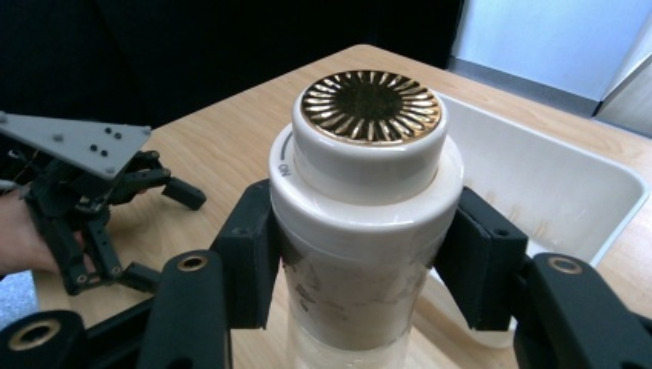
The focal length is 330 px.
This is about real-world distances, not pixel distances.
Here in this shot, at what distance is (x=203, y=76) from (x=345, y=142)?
4.256ft

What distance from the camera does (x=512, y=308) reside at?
0.237 ft

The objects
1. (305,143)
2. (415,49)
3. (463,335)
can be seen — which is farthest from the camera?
(415,49)

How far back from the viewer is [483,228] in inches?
2.94

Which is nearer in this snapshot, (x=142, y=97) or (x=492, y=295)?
(x=492, y=295)

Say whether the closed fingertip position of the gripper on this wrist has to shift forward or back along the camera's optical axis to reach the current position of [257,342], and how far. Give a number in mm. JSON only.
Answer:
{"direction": "forward", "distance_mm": 138}

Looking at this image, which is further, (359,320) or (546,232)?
(546,232)

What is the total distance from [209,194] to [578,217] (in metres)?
0.35

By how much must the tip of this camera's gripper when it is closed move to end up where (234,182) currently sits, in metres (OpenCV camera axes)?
(-0.113, -0.012, 0.272)

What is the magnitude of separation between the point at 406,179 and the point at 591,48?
179.4cm

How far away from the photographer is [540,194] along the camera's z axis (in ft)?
0.93

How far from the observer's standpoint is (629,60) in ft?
4.64

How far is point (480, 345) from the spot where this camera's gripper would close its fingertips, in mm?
194

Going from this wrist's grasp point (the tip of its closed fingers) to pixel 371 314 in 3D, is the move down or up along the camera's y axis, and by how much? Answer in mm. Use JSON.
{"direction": "down", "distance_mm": 22}

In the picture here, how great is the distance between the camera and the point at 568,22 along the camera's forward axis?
138.1 centimetres

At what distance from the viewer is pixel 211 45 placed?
1.18m

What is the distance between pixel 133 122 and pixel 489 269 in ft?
4.20

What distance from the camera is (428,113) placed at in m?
0.06

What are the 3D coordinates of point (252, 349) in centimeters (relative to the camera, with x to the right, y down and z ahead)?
(-5.3, 12.2, 24.6)

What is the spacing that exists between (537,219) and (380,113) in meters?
0.29

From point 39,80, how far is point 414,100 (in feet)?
3.92

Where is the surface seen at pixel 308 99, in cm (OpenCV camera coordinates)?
(-0.3, -1.7, 6.6)

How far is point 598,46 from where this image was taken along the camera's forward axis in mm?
1350

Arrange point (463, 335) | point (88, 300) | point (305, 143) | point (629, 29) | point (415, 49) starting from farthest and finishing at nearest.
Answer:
1. point (415, 49)
2. point (629, 29)
3. point (88, 300)
4. point (463, 335)
5. point (305, 143)

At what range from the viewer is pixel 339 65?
23.50 inches

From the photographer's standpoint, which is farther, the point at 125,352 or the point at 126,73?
the point at 126,73

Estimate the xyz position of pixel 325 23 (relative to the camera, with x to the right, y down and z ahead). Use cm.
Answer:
(0.3, -69.8, 143.6)
